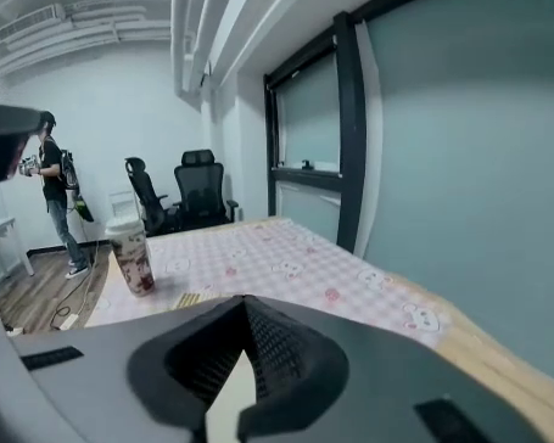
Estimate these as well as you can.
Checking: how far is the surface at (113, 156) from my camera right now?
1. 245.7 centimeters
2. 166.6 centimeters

2

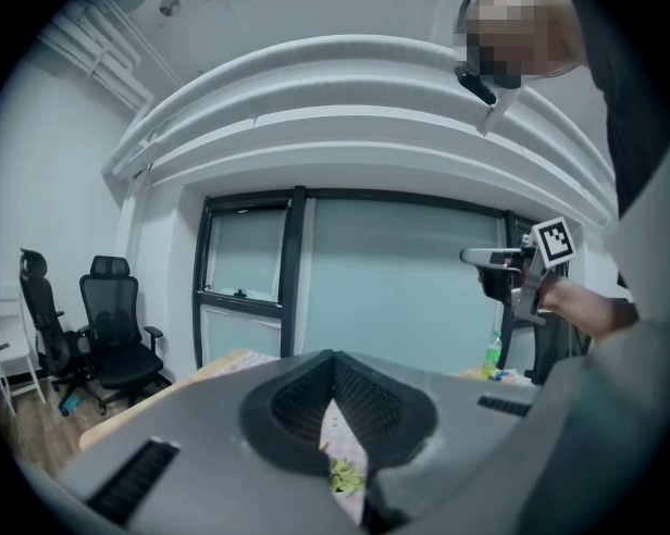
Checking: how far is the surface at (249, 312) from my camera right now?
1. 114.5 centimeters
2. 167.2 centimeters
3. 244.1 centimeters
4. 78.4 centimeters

1

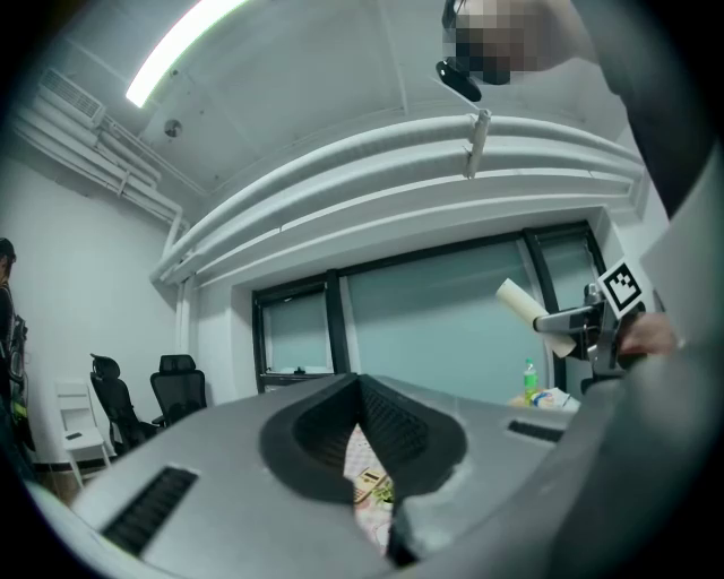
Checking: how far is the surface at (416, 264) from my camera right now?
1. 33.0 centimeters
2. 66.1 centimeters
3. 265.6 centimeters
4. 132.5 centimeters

4

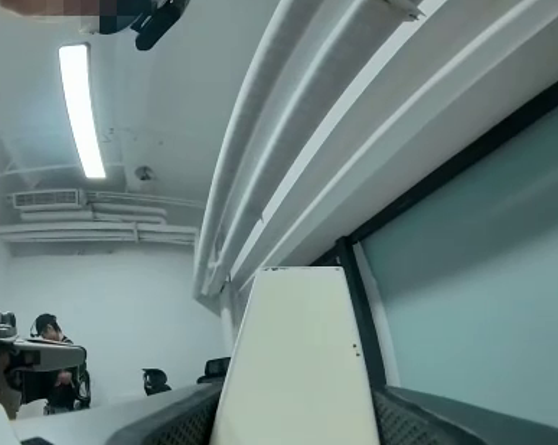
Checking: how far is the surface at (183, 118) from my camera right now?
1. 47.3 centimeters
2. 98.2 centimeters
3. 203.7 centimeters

3

